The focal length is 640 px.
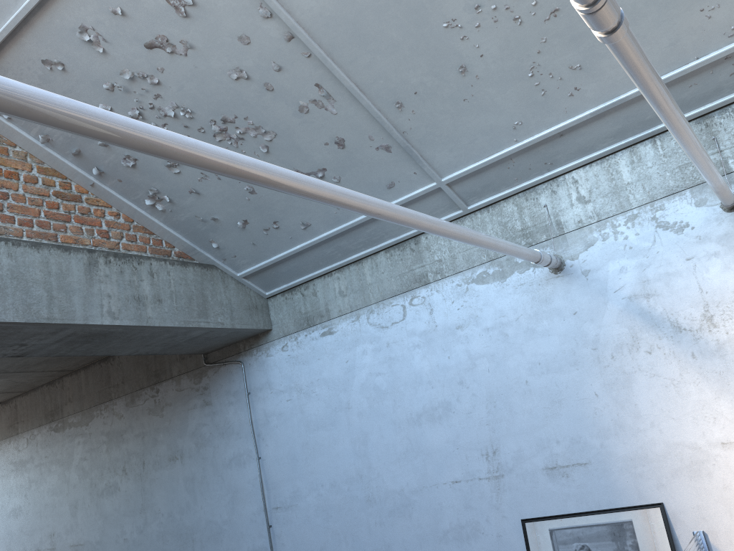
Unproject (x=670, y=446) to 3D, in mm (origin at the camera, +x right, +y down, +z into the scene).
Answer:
(2155, 1213, 4512)

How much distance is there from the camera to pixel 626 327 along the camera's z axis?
15.6ft

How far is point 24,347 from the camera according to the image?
5.44 meters

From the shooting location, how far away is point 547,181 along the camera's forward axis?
5.21 metres

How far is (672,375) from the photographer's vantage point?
454 centimetres

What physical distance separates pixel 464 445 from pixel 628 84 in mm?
3125

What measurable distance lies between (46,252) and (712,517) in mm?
5282

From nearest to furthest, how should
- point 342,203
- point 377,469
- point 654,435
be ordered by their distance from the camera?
1. point 342,203
2. point 654,435
3. point 377,469

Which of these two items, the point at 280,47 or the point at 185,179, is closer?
the point at 280,47

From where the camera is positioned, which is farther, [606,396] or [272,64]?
[606,396]

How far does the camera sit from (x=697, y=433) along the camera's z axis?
4422mm

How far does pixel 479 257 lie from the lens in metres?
5.51

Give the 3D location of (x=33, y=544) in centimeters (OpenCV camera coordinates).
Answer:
(-488, 394, 929)

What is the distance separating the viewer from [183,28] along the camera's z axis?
4294 mm

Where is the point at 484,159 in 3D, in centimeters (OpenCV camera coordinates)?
(94, -92, 507)

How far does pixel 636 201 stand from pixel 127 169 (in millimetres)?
4156

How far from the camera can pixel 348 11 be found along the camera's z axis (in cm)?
411

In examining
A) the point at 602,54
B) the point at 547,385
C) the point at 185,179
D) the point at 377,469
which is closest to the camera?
the point at 602,54

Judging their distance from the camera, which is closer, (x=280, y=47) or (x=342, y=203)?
(x=342, y=203)

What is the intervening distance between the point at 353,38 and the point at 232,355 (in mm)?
4110

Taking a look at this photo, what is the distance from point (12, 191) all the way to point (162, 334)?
1.79m

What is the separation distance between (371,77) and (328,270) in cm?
237

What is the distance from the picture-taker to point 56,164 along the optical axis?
5.43 metres
